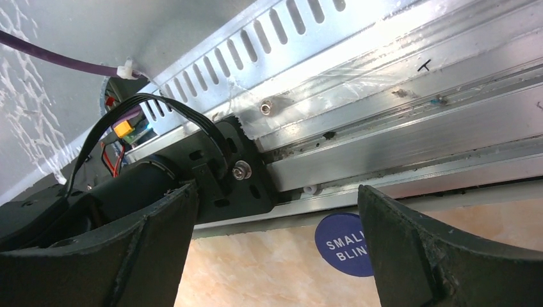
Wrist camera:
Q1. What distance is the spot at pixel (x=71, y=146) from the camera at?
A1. approximately 29.6 cm

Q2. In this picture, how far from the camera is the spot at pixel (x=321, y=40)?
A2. approximately 13.7 cm

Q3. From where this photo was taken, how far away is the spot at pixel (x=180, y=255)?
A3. approximately 12.2 cm

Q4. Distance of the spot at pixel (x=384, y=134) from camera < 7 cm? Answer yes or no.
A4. no

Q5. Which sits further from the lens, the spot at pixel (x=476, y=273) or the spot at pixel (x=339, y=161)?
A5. the spot at pixel (x=339, y=161)

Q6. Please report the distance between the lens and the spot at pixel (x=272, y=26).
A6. approximately 14.6 cm

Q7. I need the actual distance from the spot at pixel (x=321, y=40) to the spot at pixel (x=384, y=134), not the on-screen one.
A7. approximately 5.7 cm

